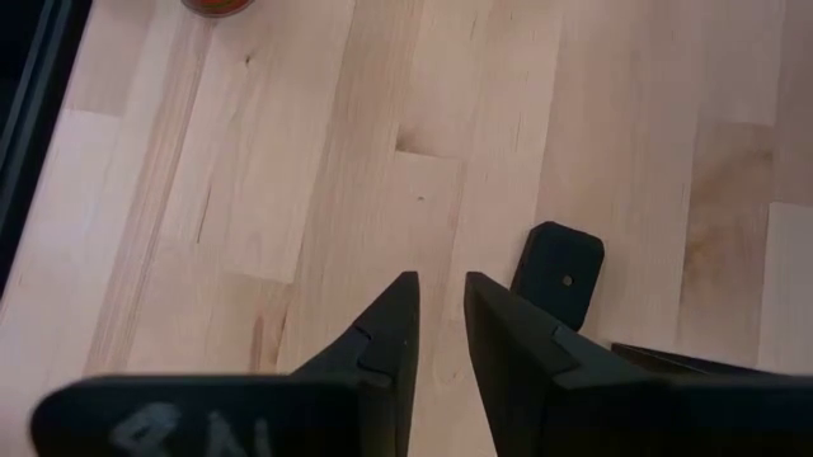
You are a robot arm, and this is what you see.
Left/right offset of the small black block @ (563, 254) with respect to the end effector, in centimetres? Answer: 8.1 centimetres right to line up with the small black block @ (563, 254).
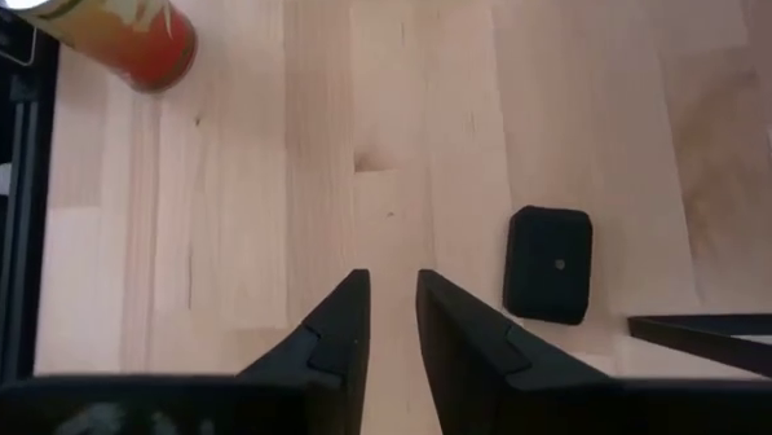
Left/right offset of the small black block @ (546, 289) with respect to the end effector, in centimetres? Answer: 9.1 centimetres right to line up with the small black block @ (546, 289).
